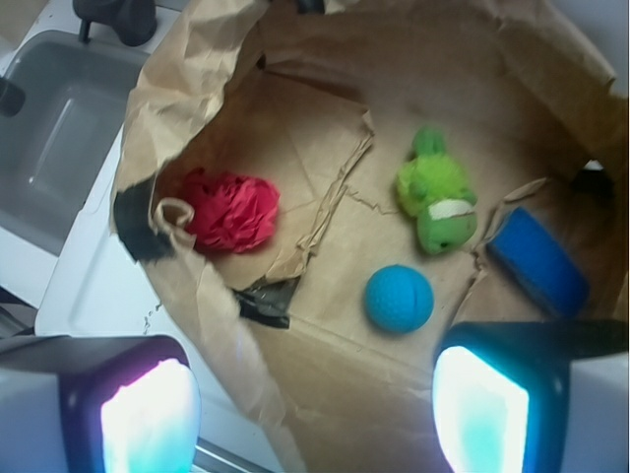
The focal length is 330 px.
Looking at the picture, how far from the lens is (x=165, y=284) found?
11.2cm

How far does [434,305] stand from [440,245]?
1.69 inches

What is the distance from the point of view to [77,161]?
0.33 metres

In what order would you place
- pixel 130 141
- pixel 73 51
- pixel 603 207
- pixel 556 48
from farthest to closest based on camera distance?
1. pixel 73 51
2. pixel 603 207
3. pixel 556 48
4. pixel 130 141

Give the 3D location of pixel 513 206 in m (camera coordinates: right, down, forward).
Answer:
(0.141, -0.023, 0.207)

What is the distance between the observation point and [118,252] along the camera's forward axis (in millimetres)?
231

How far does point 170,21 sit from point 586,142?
32.0cm

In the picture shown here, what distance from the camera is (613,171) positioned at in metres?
0.15

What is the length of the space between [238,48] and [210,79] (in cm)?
2.1

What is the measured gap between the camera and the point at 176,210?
100 millimetres

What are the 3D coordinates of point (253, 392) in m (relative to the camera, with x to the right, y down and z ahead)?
(-0.013, 0.043, 0.092)

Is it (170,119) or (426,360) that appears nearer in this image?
(170,119)

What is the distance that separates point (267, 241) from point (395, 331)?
10.0 cm

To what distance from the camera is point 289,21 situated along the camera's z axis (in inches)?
7.19

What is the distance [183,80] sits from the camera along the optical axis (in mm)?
129

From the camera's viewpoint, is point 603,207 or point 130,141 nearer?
point 130,141

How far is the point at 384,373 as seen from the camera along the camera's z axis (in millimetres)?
206

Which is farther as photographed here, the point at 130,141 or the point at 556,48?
the point at 556,48

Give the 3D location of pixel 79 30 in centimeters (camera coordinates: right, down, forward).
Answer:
(-20.7, -19.9, 27.9)

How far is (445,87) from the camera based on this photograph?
21.1 centimetres

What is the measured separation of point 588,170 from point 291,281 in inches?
8.32

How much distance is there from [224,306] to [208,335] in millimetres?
11

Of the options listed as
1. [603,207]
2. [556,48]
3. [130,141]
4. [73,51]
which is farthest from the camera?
[73,51]
